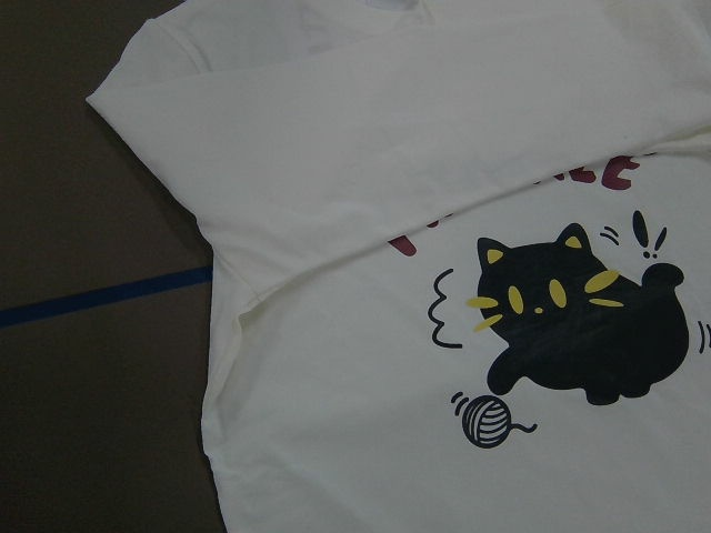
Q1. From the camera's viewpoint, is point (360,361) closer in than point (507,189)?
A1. yes

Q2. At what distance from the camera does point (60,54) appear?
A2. 34.8 cm

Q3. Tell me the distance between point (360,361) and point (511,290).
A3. 11.3 cm

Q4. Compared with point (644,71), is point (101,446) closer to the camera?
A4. yes

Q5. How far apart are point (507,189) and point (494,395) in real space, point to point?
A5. 14.3 cm

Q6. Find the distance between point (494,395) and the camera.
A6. 31.9 cm

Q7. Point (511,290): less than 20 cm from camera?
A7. no

